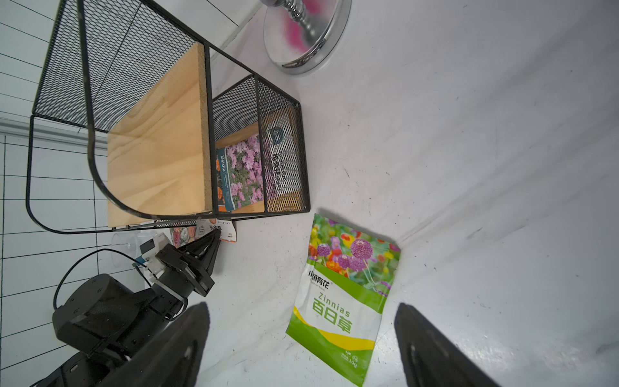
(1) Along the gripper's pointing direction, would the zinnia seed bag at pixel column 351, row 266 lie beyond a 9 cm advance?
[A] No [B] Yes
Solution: [B] Yes
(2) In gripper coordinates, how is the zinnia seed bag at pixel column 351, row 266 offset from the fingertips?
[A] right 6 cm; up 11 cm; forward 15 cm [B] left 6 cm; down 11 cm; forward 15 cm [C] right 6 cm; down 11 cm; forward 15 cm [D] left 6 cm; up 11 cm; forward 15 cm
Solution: [C] right 6 cm; down 11 cm; forward 15 cm
